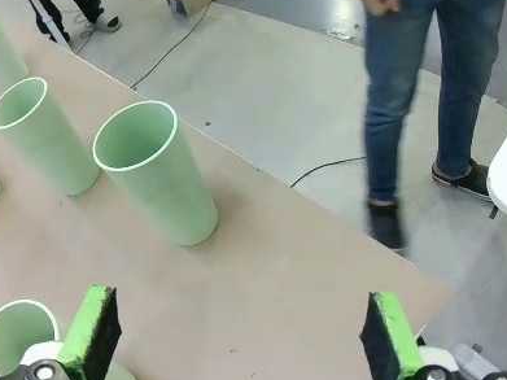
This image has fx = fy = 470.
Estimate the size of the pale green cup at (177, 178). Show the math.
Actual size: about 16.6 cm
Opposite edges: (114, 115), (217, 218)
Size in pixels = sqrt((217 - 114)^2 + (218 - 115)^2) = 146 px
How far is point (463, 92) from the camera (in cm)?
114.6
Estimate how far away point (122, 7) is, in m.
3.024
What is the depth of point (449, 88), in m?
1.175
